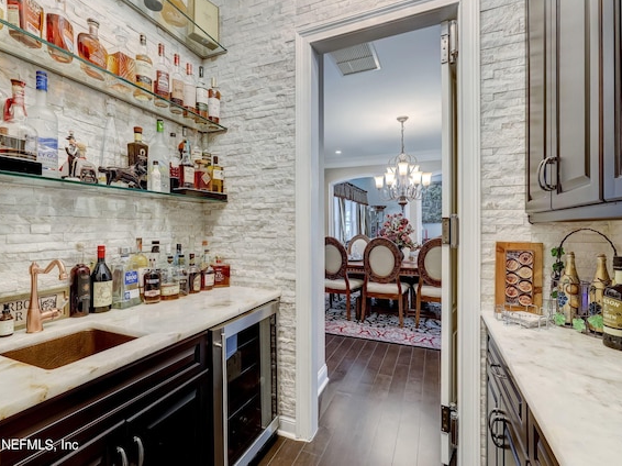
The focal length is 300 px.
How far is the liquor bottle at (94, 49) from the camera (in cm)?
133.4
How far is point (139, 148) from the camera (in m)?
1.552
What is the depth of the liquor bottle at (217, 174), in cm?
194.8
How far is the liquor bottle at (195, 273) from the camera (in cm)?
181.1
